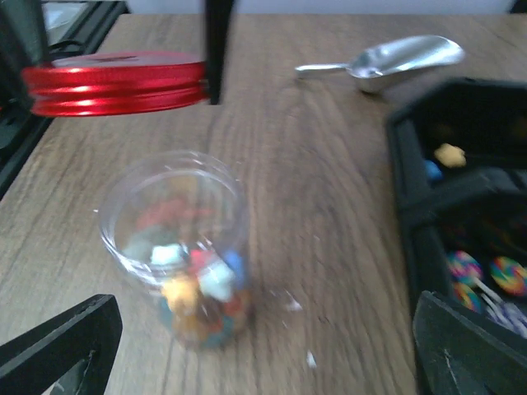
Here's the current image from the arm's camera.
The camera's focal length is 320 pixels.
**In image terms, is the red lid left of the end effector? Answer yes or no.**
yes

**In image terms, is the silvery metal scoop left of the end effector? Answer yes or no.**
no

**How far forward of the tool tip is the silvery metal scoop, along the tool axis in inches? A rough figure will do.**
roughly 13 inches

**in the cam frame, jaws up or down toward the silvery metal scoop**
up

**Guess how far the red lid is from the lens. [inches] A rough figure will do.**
roughly 4 inches

